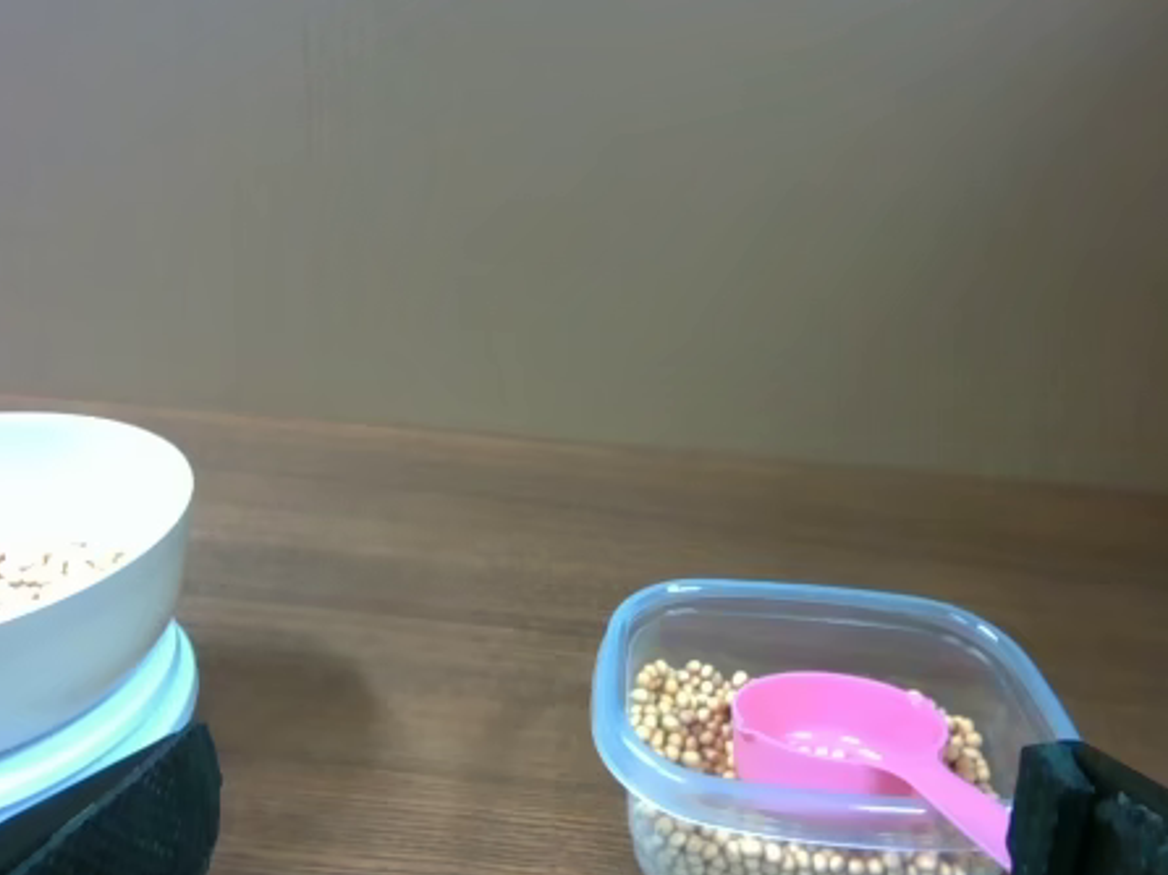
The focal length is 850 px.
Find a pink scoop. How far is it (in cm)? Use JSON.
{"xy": [834, 732], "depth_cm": 31.9}
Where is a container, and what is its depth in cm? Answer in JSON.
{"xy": [786, 852], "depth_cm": 26.3}
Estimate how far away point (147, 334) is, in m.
0.607
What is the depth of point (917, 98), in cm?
53.1
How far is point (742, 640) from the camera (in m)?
0.344
